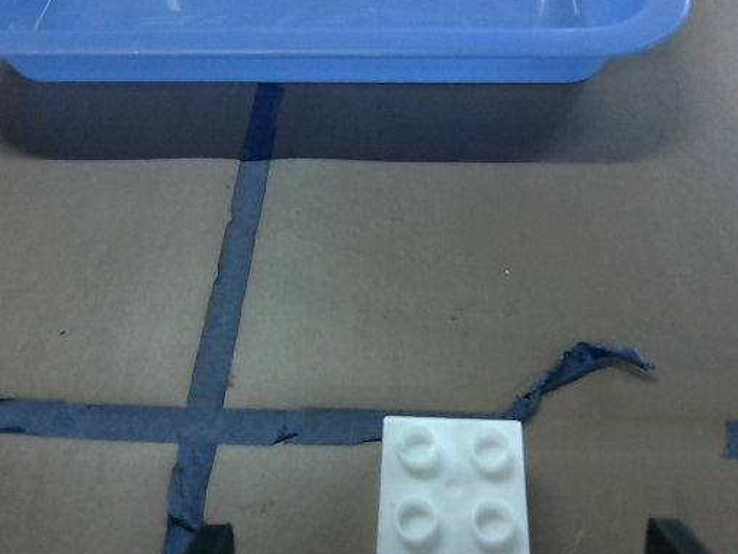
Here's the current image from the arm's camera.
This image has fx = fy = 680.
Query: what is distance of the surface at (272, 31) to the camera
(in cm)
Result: 22 centimeters.
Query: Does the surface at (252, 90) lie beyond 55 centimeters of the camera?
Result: No.
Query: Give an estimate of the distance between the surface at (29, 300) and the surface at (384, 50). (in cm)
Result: 13 centimeters.
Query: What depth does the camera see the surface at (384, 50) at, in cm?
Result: 21 centimeters.
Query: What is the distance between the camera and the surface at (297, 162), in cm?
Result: 23 centimeters.
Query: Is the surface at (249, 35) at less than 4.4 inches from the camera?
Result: No.
